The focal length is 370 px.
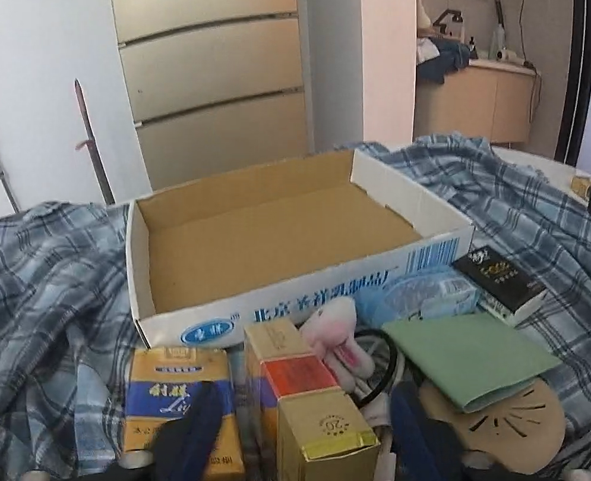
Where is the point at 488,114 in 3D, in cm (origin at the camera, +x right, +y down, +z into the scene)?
(86.8, -60.8, 144.0)

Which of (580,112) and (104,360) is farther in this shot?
(580,112)

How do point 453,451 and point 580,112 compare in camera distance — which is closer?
point 453,451

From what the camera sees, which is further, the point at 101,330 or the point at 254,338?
the point at 101,330

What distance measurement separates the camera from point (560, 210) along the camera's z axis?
289 mm

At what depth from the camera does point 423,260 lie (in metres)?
0.242

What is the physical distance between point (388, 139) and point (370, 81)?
254 mm

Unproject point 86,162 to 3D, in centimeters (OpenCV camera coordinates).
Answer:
(-88.6, -36.0, 135.5)

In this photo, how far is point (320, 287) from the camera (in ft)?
0.701

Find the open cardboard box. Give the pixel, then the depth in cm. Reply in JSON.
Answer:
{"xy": [283, 244], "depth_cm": 30.8}

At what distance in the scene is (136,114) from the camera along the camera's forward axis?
92.4cm

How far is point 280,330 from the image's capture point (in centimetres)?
15.3

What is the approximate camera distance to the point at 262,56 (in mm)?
967

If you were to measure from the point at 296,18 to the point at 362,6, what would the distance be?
0.927 feet

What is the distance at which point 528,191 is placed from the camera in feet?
1.035

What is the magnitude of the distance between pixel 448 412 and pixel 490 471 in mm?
89

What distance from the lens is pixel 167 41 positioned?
0.851 meters

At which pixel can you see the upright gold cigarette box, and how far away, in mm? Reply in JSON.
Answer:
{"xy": [328, 472], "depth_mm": 84}

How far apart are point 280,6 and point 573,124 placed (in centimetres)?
161.6

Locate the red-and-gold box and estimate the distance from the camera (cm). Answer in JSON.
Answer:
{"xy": [292, 368], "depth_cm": 12.3}

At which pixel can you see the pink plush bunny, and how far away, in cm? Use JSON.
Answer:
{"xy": [337, 336], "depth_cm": 17.6}

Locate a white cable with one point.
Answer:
[386,466]
